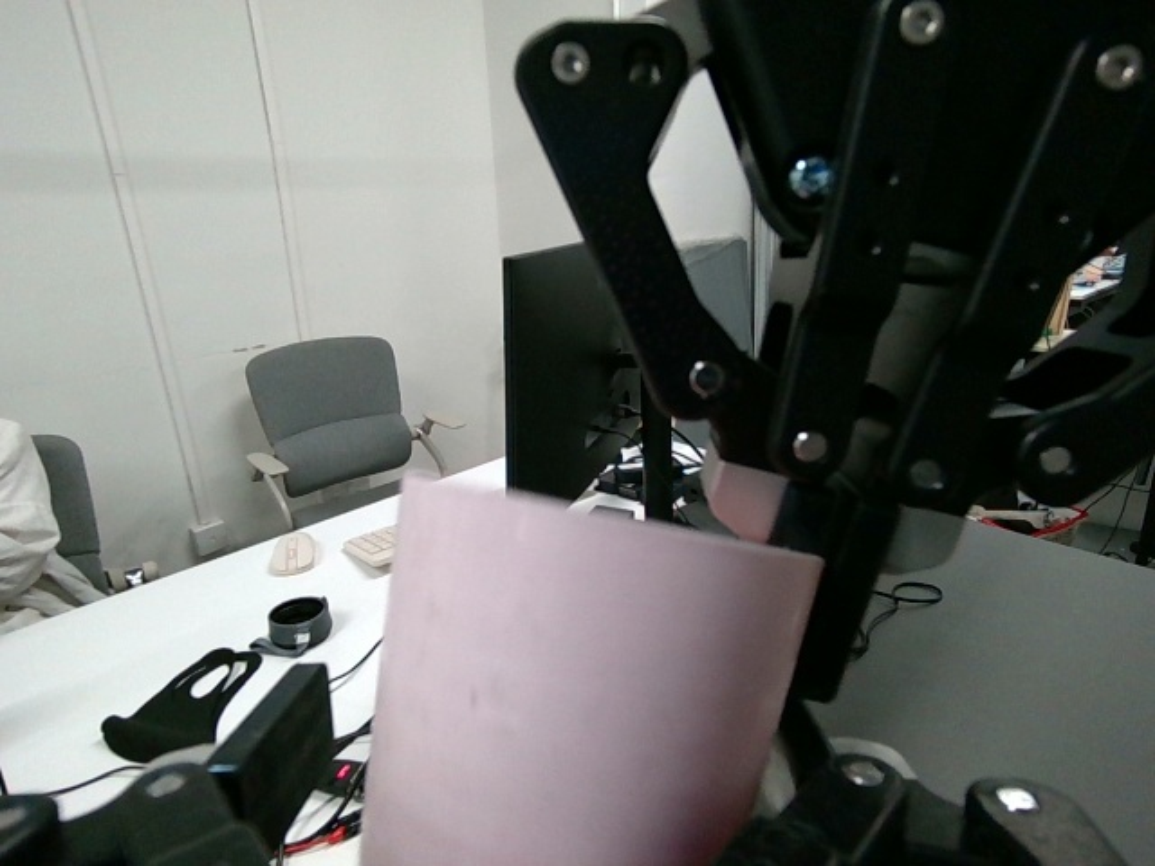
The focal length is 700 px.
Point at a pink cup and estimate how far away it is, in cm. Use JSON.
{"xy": [587, 668], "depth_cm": 9.5}
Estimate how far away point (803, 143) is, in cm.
10.5
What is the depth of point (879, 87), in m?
0.098
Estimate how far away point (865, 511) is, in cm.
11.9
